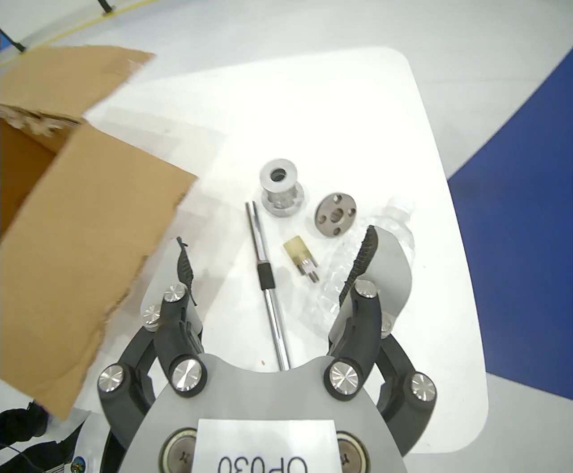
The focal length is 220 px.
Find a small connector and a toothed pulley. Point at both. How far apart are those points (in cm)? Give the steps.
Small connector: pixel (297, 249), depth ≈ 26.3 cm
Toothed pulley: pixel (281, 188), depth ≈ 24.7 cm
Offset in the image plane ≈ 7.4 cm
Depth offset = 26.3 - 24.7 = 1.6 cm
Total distance = √(offset in the image plane² + depth offset²) = √(7.4² + 1.6²) = 7.6 cm
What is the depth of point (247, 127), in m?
0.363
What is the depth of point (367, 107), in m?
0.336
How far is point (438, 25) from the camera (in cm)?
122.4
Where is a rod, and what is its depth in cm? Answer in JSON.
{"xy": [266, 275], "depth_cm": 26.6}
